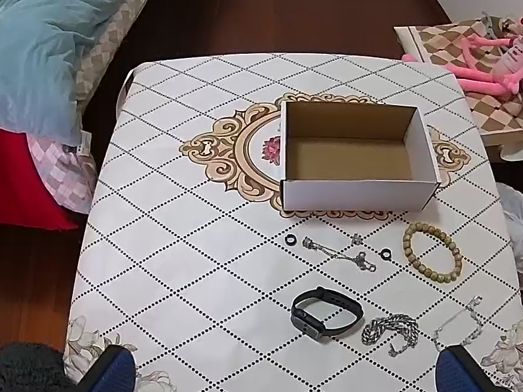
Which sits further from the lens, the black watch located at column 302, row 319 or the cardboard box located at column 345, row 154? The cardboard box
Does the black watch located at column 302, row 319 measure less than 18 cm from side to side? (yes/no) Yes
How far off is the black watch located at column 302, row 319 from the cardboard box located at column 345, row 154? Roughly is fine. Around 23 cm
